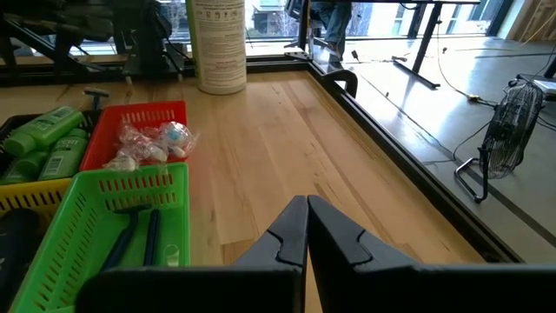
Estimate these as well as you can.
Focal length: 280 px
From the spot at (525, 29) to the green basket seen at (105, 221) it is 565.4 cm.
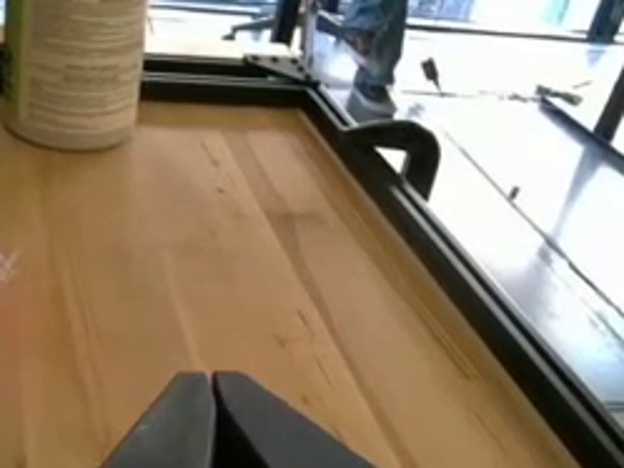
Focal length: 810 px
From the spot at (58, 354) to the spot at (607, 244) it is 250.0 cm.
